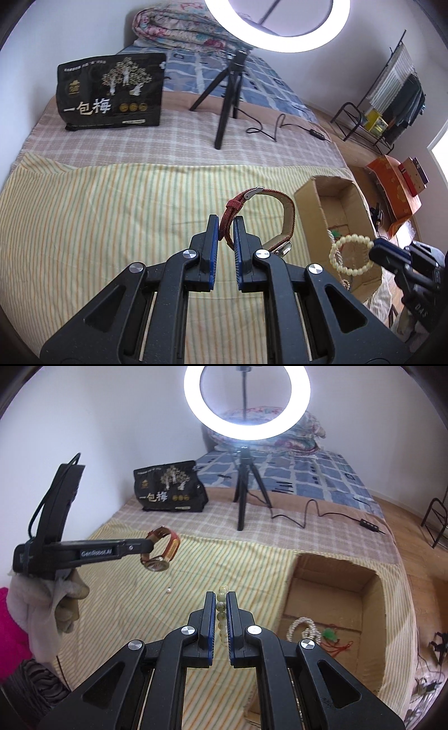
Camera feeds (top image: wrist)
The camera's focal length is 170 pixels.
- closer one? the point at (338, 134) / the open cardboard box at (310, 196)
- the open cardboard box at (310, 196)
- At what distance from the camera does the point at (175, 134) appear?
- ~13.2 in
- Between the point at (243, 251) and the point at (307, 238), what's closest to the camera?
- the point at (243, 251)
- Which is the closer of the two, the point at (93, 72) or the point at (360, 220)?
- the point at (93, 72)
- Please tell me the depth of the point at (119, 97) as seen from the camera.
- ~10.1 in
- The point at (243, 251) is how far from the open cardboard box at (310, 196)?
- ~9.4 in
